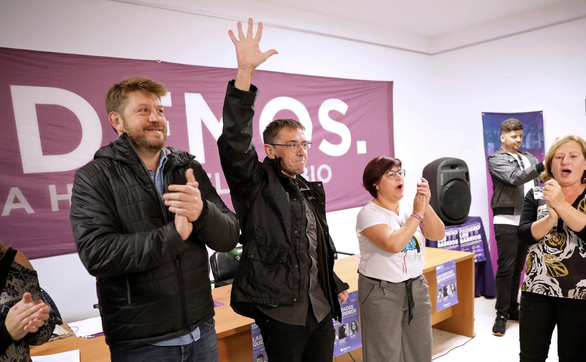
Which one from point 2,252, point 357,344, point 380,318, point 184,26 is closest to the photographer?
point 2,252

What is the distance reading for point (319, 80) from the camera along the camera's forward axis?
4121 millimetres

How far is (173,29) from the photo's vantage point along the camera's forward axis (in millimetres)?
3197

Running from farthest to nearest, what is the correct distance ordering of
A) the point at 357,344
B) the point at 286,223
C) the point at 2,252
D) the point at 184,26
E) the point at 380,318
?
the point at 184,26 > the point at 357,344 > the point at 380,318 > the point at 286,223 > the point at 2,252

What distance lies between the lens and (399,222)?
205cm

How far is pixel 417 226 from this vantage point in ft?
6.31

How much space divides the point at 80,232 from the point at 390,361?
153 centimetres

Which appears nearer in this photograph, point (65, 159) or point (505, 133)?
point (65, 159)

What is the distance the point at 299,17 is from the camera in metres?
3.96

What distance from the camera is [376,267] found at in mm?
2000

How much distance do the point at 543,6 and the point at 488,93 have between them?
103 centimetres

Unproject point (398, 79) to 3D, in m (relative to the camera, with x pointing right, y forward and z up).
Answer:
(1.30, 4.91, 1.25)

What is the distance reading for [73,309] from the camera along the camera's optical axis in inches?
111

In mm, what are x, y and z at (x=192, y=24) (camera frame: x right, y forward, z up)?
(-832, 3301, 1295)

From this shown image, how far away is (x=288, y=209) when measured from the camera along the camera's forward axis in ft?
5.42

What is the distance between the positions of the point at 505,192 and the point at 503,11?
2.13m

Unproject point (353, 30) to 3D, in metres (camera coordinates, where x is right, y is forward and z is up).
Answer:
(0.67, 4.42, 1.67)

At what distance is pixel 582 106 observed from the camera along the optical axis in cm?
414

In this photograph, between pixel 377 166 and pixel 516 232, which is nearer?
pixel 377 166

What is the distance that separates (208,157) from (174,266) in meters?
2.20

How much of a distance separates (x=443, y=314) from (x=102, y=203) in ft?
9.74

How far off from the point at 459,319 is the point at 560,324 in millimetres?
1566

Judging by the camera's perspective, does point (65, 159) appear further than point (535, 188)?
Yes
